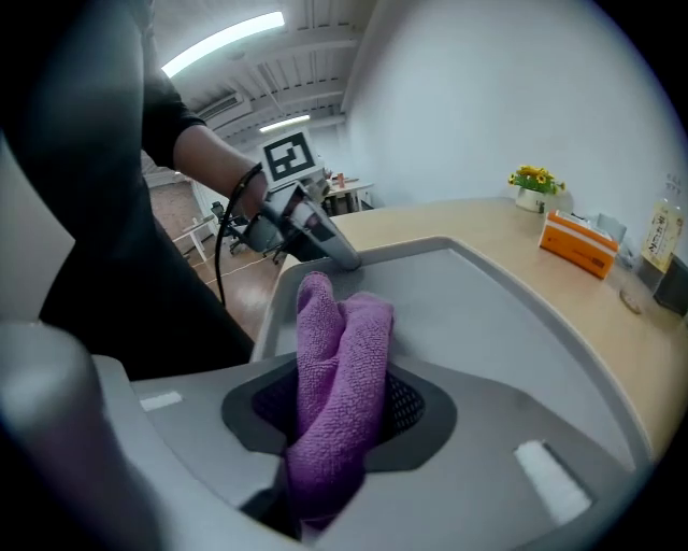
**Question:** I'd like to know the distance between the spot at <283, 155> and the spot at <359, 312>. In centimeters, please. Number only.
**Answer:** 18.4

**Question:** Which one is more distant from the lens: the spot at <458, 195> or the spot at <359, 312>?
**Answer:** spot at <458, 195>

**Question:** how much farther is the spot at <275, 262> compared to the spot at <283, 155>
In centimeters, please. Number only.
**Answer:** 211.0

**Question:** Pick the farther one: the spot at <413, 279> or the spot at <287, 338>.
**Answer:** spot at <413, 279>

